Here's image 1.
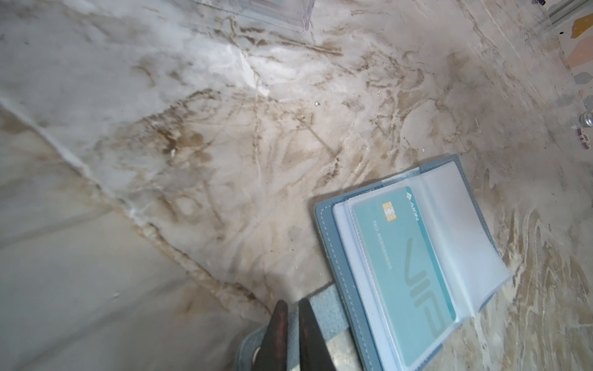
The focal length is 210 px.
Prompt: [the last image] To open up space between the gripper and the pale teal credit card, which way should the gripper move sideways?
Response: left

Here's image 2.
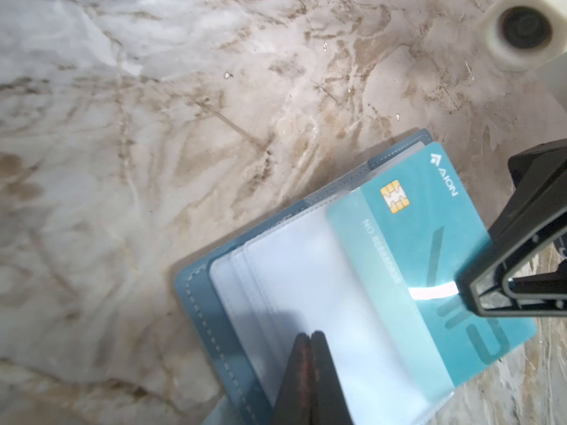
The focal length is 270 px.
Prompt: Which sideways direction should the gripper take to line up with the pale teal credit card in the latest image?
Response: right

